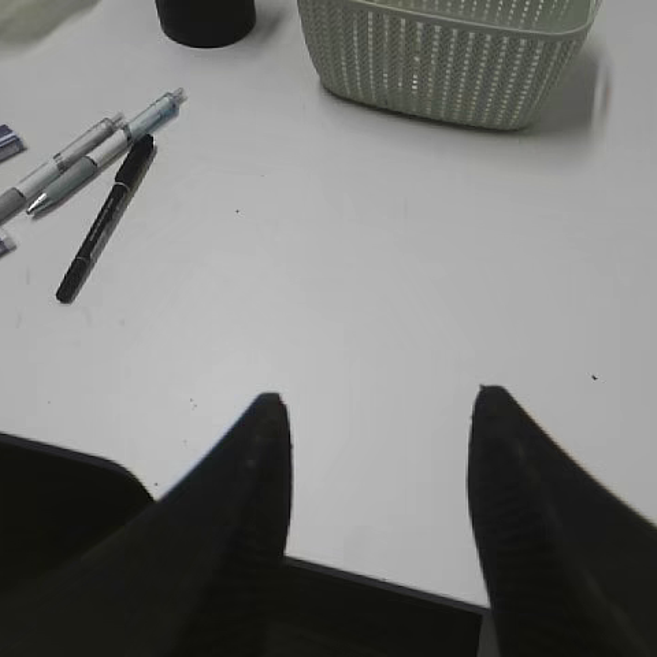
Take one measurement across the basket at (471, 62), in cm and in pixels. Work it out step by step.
Physical size ≈ 17.7 cm
Opposite edges: (314, 65), (567, 65)
Apparent size = 567 - 314 = 253 px
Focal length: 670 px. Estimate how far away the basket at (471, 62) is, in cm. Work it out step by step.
Distance = focal length × physical size / apparent size = 670 × 17.7 / 253 = 46.9 cm
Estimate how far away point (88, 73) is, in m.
0.506
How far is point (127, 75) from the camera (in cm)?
50.8
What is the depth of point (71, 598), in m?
0.063
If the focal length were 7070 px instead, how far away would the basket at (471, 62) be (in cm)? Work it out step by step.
Distance = focal length × physical size / apparent size = 7070 × 17.7 / 253 = 494.6 cm
